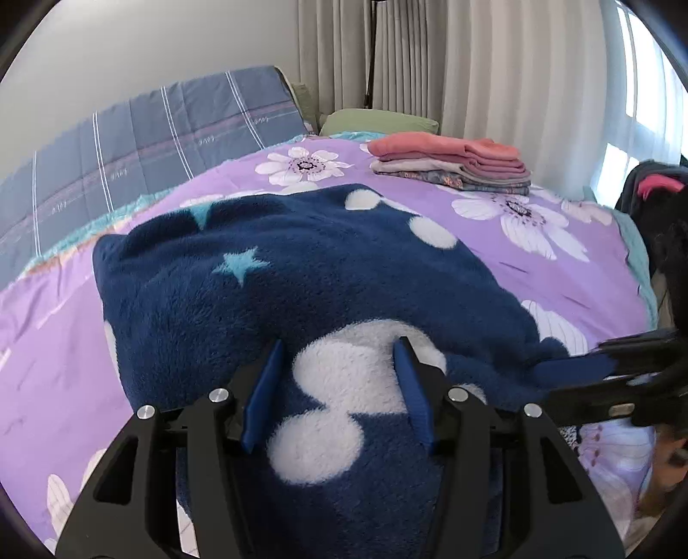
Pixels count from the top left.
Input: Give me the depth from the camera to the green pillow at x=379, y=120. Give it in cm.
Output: 91.6
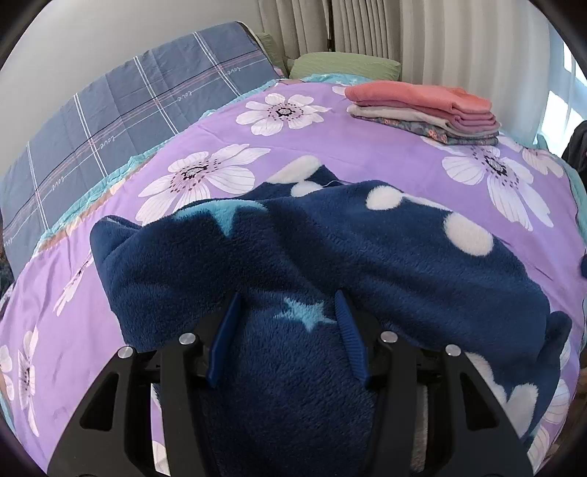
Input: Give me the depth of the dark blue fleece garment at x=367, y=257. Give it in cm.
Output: 11.4
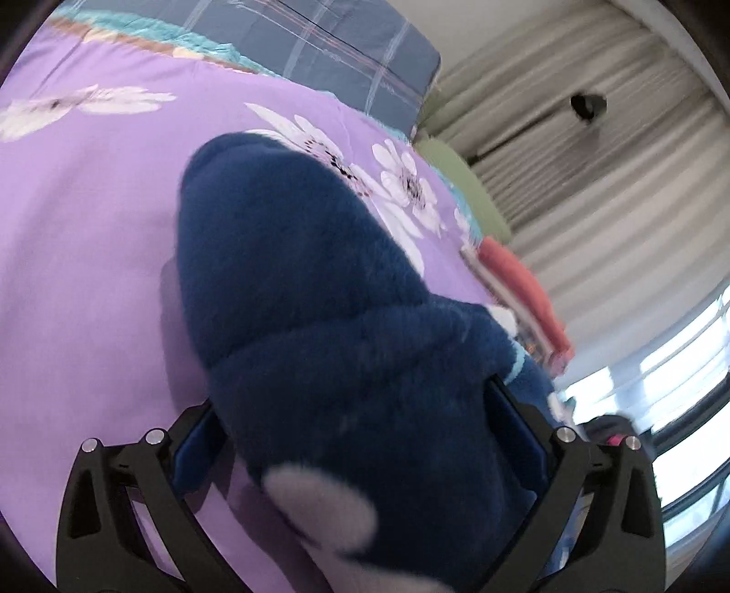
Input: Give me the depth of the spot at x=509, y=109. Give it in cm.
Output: 92.1
